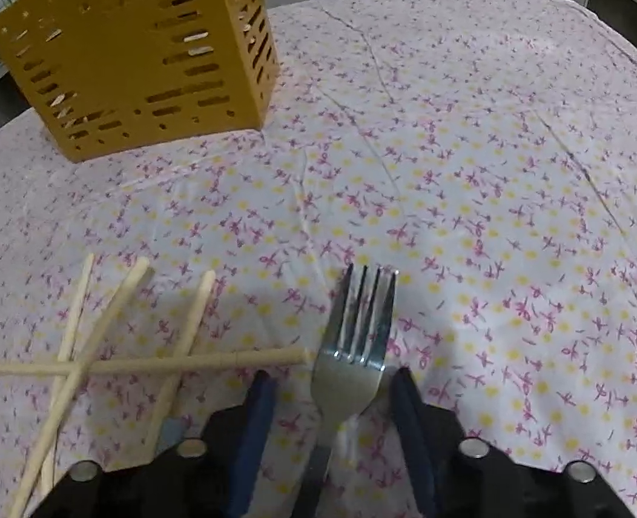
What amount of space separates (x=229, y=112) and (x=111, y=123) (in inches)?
3.15

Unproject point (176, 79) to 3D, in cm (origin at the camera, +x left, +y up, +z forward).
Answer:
(7.7, 9.8, 17.5)

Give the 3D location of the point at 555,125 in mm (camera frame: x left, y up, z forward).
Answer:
(-137, 81, 176)

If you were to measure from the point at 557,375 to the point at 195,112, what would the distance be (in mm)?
220

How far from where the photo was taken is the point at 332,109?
0.659ft

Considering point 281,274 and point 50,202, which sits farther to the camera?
point 50,202

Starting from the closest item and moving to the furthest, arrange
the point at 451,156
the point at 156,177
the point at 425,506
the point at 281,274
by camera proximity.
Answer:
1. the point at 425,506
2. the point at 281,274
3. the point at 451,156
4. the point at 156,177

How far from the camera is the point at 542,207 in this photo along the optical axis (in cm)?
14.9

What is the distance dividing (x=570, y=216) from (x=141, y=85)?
23.1 cm

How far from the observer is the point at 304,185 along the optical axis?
0.173m

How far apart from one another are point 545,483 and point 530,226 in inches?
4.44

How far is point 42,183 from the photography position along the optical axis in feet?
0.720

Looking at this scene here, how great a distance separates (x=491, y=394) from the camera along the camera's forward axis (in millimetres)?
113

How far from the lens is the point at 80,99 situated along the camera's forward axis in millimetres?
180

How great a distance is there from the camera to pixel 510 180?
159 millimetres

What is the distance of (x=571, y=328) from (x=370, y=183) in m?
0.108

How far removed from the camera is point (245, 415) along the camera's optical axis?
0.090m

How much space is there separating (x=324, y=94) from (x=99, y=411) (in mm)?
206

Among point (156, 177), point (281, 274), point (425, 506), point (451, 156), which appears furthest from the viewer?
point (156, 177)

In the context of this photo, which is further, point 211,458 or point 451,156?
point 451,156

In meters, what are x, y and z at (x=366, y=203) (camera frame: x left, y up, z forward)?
(-0.021, 0.024, 0.162)

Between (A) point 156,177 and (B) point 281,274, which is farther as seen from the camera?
(A) point 156,177

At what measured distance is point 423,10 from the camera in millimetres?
267
